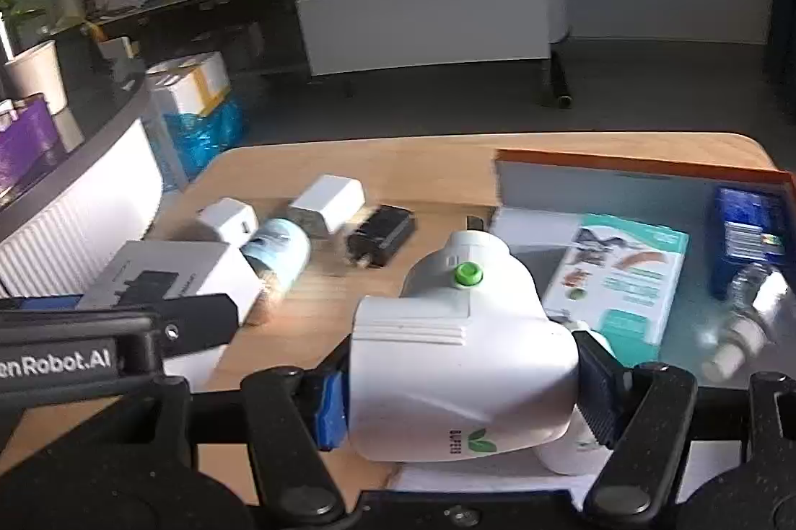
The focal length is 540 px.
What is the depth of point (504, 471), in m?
0.23
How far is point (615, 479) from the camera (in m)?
0.06
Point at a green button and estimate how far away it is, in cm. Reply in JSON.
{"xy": [468, 274], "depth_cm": 12.0}
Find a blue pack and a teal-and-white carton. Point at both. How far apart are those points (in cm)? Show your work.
Blue pack: at (747, 230), depth ≈ 30.7 cm
Teal-and-white carton: at (620, 280), depth ≈ 28.9 cm
Difference across the image ≈ 9.6 cm
Depth difference = 30.7 − 28.9 = 1.8 cm
Total distance = √(difference across the image² + depth difference²) = √(9.6² + 1.8²) = 9.8 cm
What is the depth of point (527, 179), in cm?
38.9
